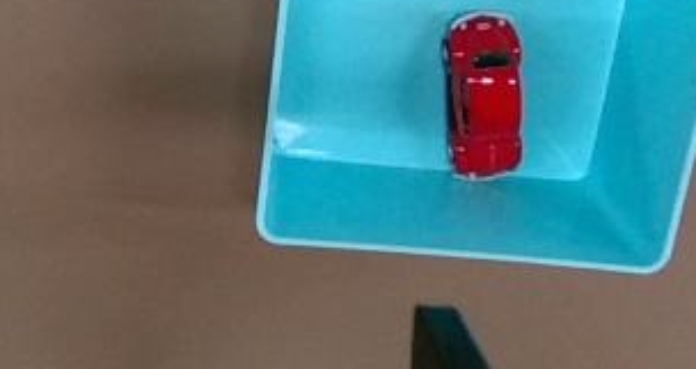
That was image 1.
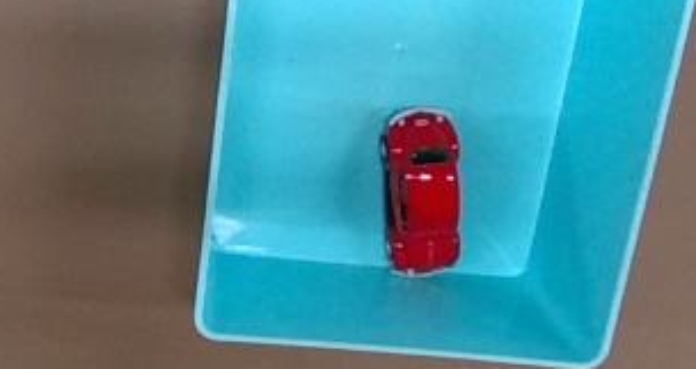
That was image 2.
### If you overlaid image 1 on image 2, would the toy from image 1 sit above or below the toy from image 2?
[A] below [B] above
B

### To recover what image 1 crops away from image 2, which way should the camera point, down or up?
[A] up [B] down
A

